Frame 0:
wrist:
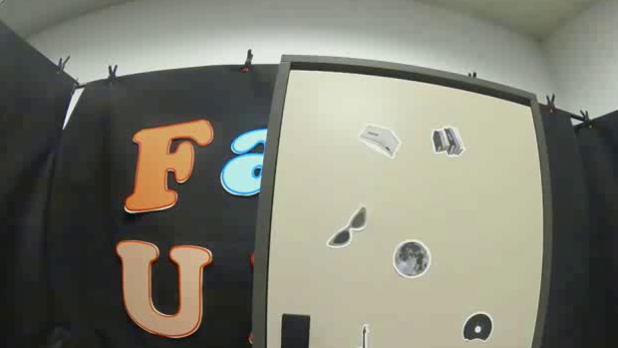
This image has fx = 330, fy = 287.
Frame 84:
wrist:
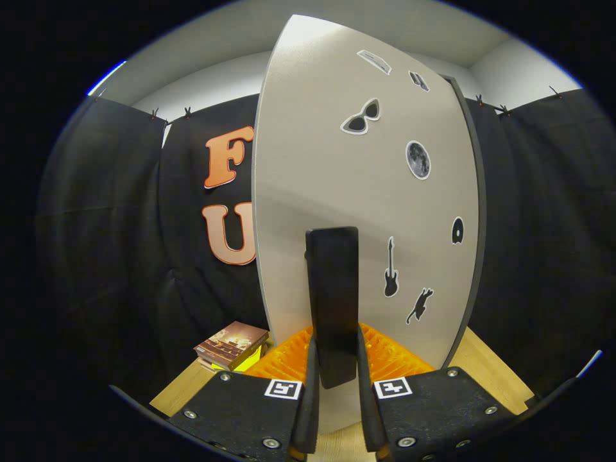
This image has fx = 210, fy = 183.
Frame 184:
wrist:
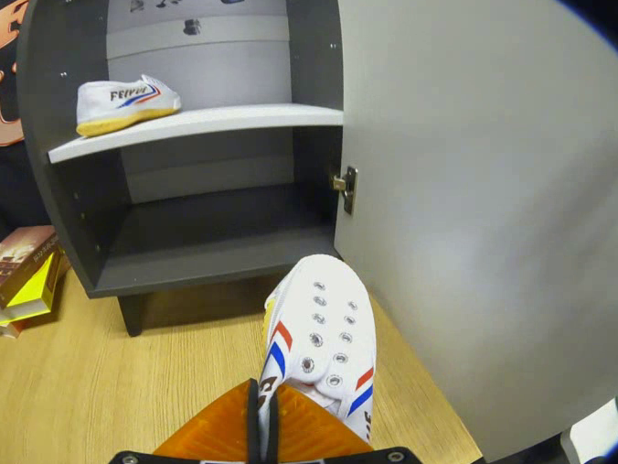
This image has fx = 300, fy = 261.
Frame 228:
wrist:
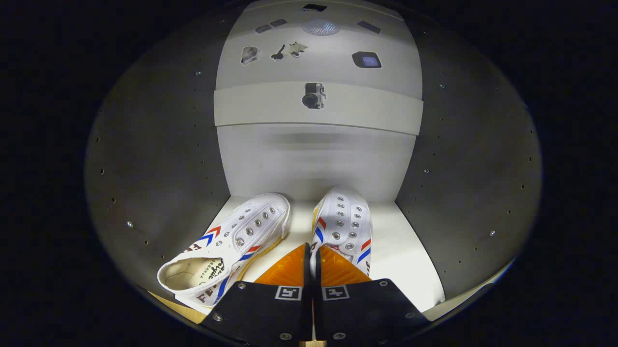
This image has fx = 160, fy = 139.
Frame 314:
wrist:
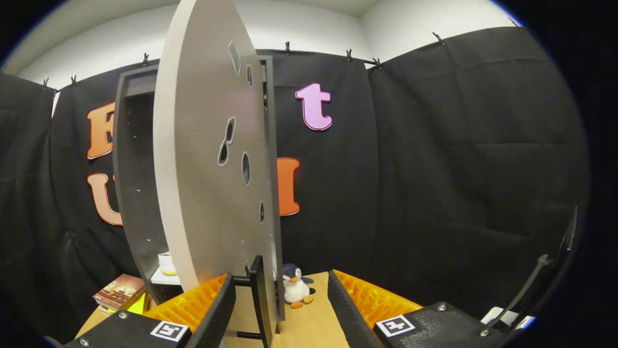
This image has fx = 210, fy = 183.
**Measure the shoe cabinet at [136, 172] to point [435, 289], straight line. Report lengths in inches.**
51

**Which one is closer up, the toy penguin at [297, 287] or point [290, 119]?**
toy penguin at [297, 287]

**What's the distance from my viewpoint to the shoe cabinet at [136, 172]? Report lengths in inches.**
16

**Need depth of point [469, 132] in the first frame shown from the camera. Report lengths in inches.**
14

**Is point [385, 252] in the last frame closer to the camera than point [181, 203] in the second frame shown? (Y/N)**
N

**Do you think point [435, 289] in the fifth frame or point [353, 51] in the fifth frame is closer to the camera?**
point [435, 289] in the fifth frame

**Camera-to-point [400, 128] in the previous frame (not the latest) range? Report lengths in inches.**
8

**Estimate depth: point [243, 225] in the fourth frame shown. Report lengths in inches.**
6

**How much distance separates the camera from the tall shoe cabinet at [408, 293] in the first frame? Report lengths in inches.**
12

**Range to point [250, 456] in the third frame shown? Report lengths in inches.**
3

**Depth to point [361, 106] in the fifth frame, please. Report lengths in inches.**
41

